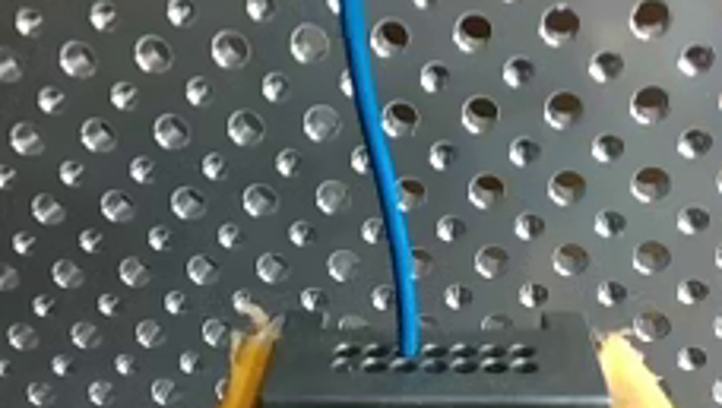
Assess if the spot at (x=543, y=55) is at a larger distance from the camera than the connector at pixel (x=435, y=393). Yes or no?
yes

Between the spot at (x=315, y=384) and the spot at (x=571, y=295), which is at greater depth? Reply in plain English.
Looks like the spot at (x=571, y=295).

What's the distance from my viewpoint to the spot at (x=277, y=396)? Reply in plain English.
That's 11.1 cm.

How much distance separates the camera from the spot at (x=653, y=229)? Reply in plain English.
Maybe 23.5 cm.

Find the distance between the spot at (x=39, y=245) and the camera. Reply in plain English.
Estimated at 27.3 cm.

